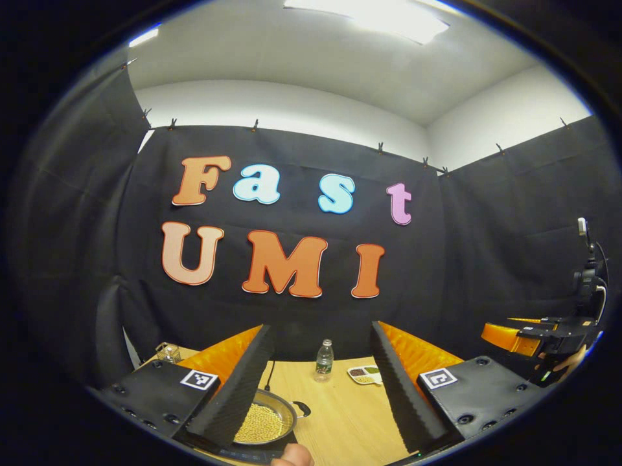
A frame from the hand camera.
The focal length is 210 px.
The real-world distance between pixel (464, 108) and pixel (192, 175) is approximately 265.6 cm.
The picture puts pixel (299, 314) at a depth of 88.9 cm.
Of pixel (464, 108) and pixel (192, 175), the one in front from the camera's view is pixel (192, 175).
The distance between the camera and pixel (340, 189) comes out to 101.9 cm.
Pixel (486, 258) has a depth from the camera of 74.5 cm.
